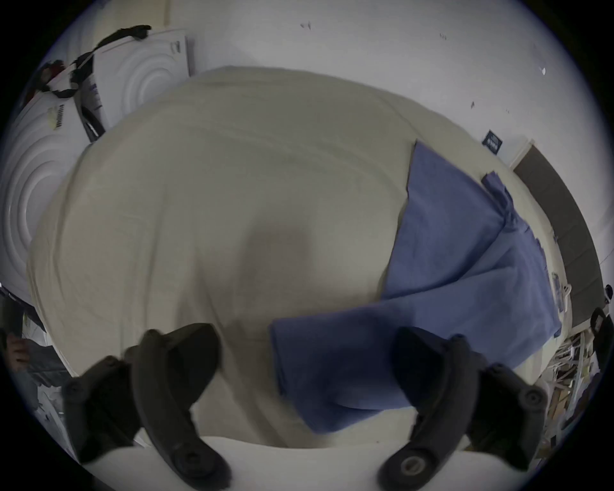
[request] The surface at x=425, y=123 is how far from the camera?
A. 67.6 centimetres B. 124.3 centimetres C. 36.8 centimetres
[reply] C
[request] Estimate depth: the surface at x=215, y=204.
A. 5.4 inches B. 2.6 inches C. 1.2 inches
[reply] A
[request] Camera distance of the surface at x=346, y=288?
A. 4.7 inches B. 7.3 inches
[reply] A
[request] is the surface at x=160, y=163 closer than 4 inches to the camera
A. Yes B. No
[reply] B
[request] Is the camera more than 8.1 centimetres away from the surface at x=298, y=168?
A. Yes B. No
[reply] A
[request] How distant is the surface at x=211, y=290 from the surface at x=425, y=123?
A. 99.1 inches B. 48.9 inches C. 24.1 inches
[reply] C
